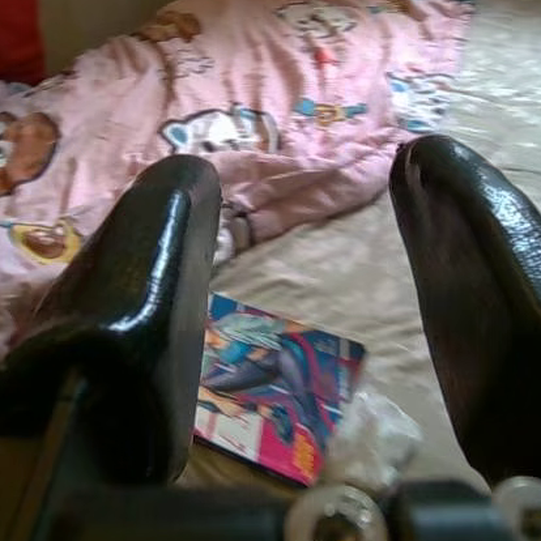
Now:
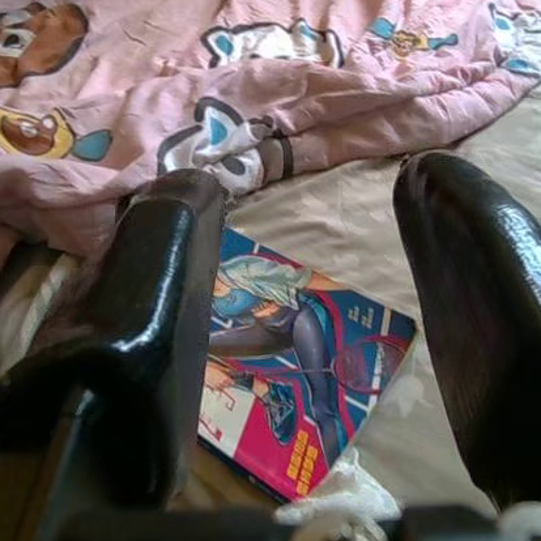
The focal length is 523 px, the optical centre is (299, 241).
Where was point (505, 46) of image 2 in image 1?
[402, 108]
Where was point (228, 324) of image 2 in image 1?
[232, 369]
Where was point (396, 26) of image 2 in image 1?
[316, 101]
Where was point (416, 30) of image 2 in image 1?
[332, 102]
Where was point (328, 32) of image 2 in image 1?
[262, 113]
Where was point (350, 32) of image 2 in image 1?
[279, 110]
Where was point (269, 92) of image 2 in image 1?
[228, 180]
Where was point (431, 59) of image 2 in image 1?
[348, 127]
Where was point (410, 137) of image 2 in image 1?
[341, 200]
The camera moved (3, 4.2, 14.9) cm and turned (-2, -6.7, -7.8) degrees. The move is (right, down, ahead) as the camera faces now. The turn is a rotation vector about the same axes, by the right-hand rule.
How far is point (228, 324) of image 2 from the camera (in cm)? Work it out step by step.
Match in image 1: (232, 369)
Lens distortion: small
With the camera's turn undone = (232, 369) rotated by (2, 6.7, 7.8) degrees = (278, 343)
Disparity in x = 278 - 228 = 50 px
Pixels from centre = 278 - 299 = -21 px
Depth = (focal length × move right - pixels from centre × move ahead) / disparity = (523 × 3 - (-21) × 14.9) / 50 = (1569 - (-312.9)) / 50 = 1881.9 / 50 = 37.6 cm
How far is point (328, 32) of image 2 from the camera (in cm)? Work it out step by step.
Match in image 1: (262, 113)
Lens distortion: small
With the camera's turn undone = (262, 113) rotated by (2, 6.7, 7.8) degrees = (342, 94)
Disparity in y = 94 - 32 = 62 px
Pixels from centre = 94 - 241 = -147 px
Depth = (focal length × move down - pixels from centre × move ahead) / disparity = (523 × 4.2 - (-147) × 14.9) / 62 = (2196.6 - (-2190.3)) / 62 = 4386.9 / 62 = 70.8 cm
